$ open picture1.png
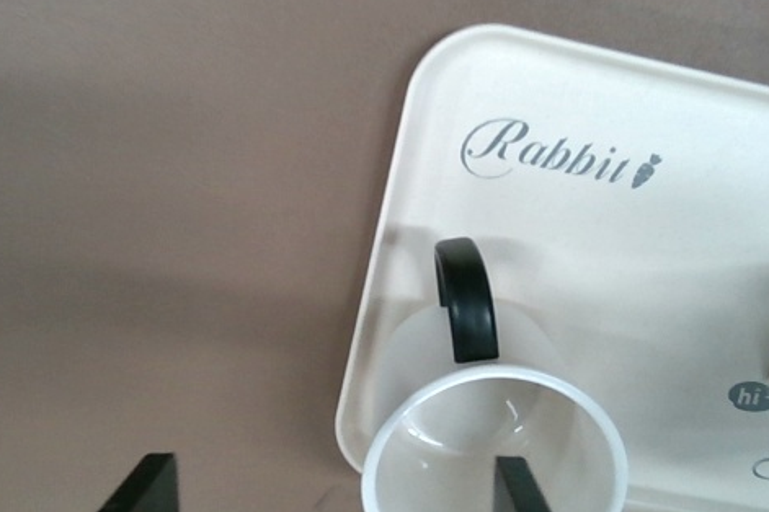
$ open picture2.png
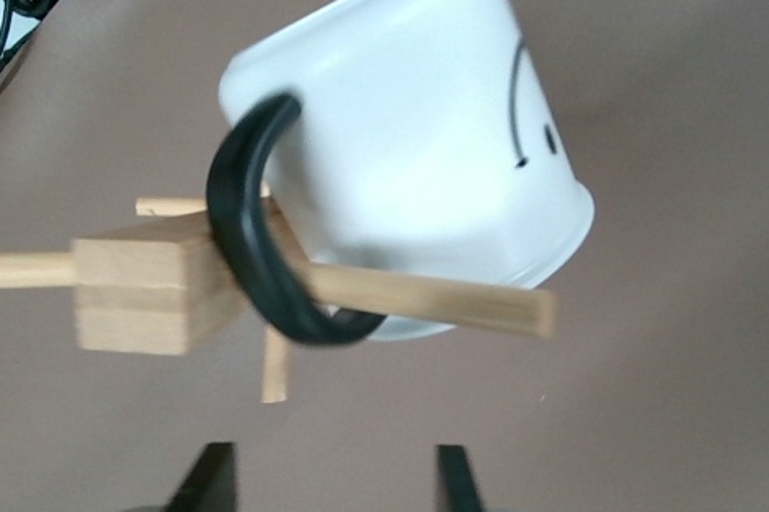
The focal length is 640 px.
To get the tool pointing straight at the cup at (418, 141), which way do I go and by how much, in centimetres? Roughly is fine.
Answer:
right 2 cm, then up 9 cm
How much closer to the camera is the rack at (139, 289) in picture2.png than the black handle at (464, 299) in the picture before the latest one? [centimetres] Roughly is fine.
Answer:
9 cm
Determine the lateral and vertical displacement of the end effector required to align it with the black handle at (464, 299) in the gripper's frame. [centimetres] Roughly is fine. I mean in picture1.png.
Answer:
right 4 cm, then up 4 cm
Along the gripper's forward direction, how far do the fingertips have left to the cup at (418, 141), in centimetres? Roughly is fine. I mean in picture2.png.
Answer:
1 cm
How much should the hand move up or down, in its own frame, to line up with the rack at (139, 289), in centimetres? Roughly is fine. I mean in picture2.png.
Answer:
up 6 cm
